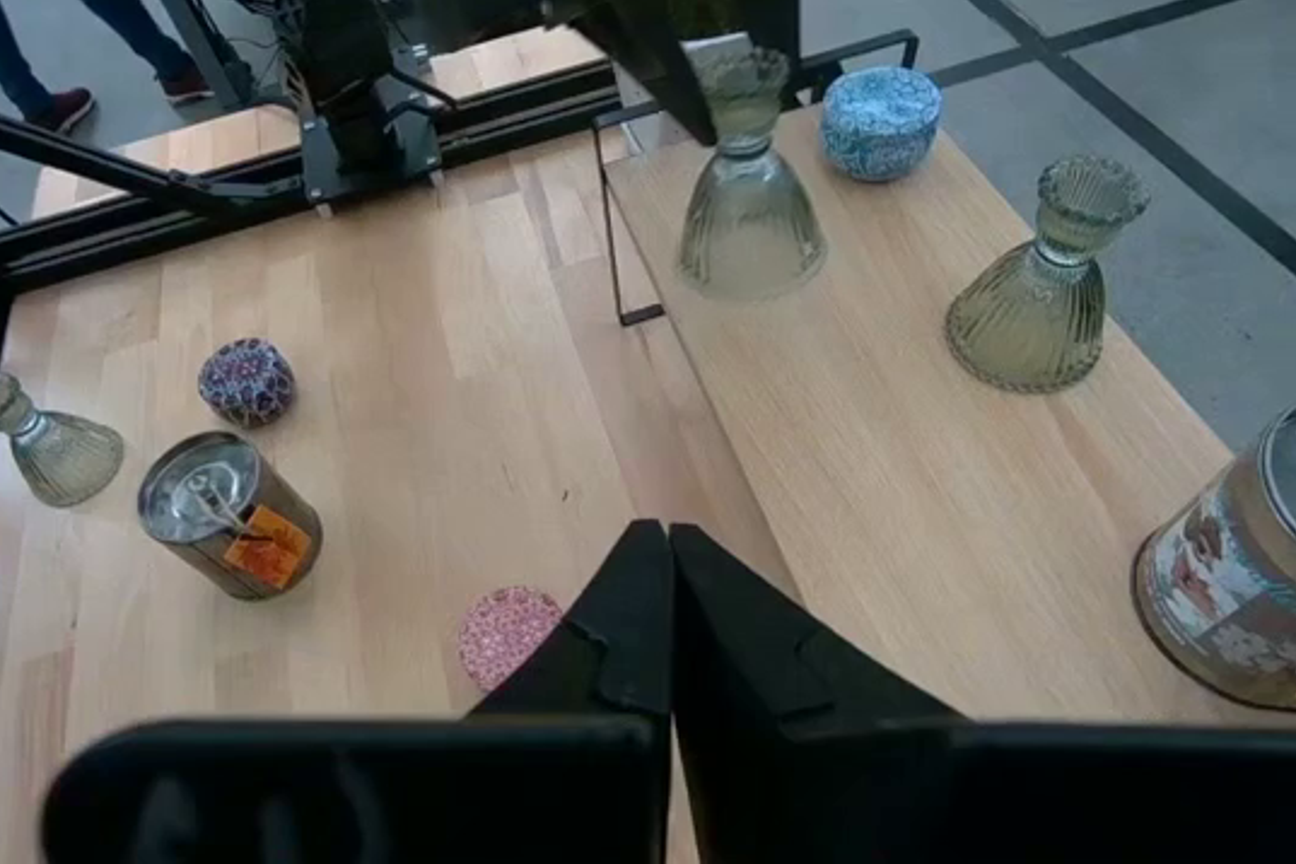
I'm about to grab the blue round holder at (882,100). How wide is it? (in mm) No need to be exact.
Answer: 59 millimeters.
